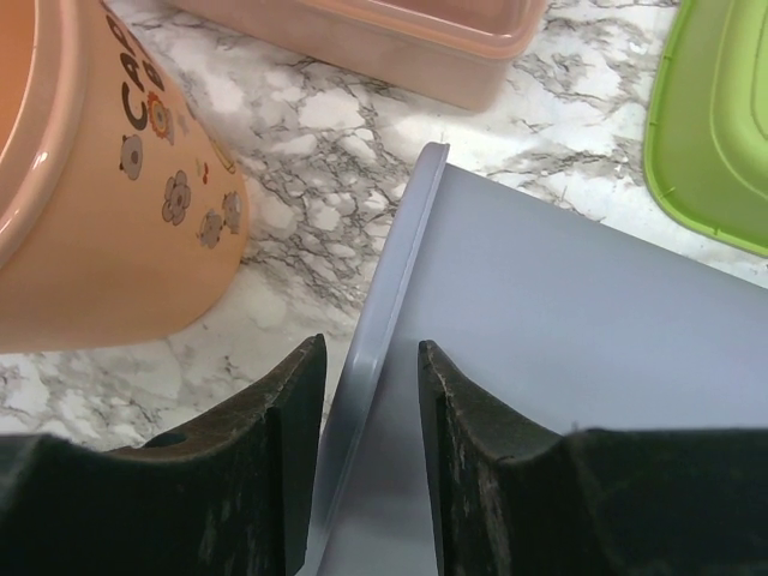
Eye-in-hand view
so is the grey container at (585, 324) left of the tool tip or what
No
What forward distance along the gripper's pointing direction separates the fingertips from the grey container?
12 mm
